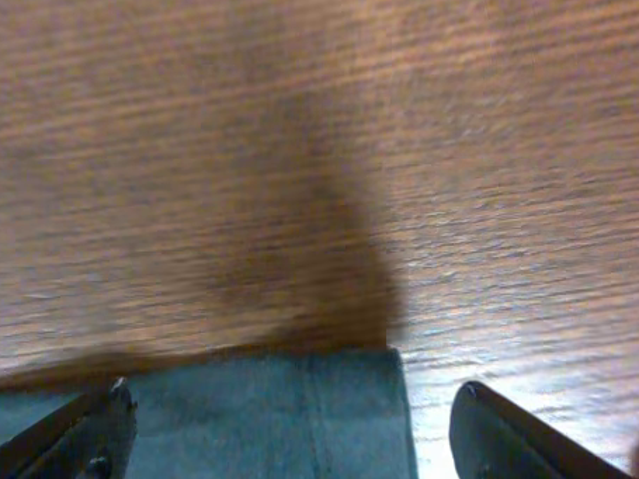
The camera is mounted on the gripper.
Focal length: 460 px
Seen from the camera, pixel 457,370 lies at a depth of 11.9 centimetres.
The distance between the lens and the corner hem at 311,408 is 11.1 centimetres.
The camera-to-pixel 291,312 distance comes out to 11.5 centimetres.
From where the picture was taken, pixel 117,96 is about 10.6 centimetres away.
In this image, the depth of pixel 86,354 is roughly 11.3 centimetres.
